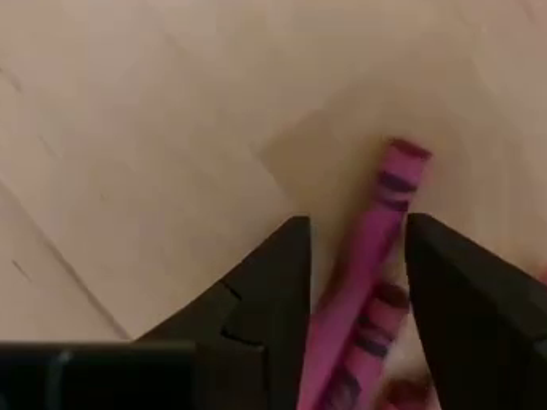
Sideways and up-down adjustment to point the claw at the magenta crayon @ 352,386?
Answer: That's 0.1 inches to the left and 1.2 inches down.
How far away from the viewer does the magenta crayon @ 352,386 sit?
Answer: Roughly 4.3 inches from the viewpoint.
